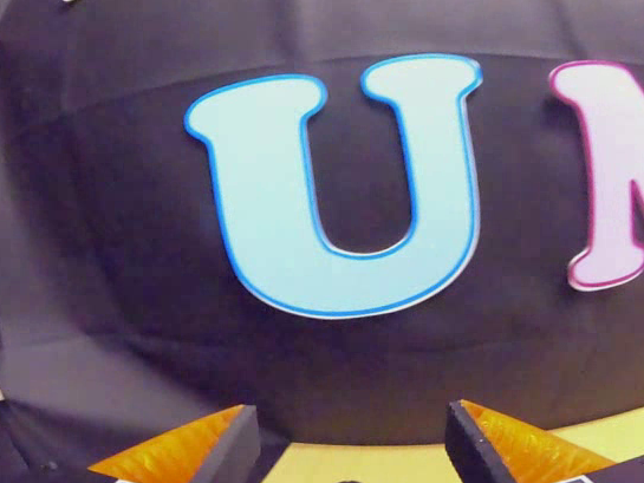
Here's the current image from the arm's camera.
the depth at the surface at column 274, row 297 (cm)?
46.0 centimetres, roughly.
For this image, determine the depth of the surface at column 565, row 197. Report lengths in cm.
Close to 38.1 centimetres.
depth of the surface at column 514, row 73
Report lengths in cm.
Roughly 37.0 centimetres from the viewpoint.
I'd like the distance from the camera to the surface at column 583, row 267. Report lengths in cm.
The depth is 38.8 centimetres.
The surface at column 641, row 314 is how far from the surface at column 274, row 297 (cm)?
I get 50.9 centimetres.
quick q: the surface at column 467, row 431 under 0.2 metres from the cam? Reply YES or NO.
YES
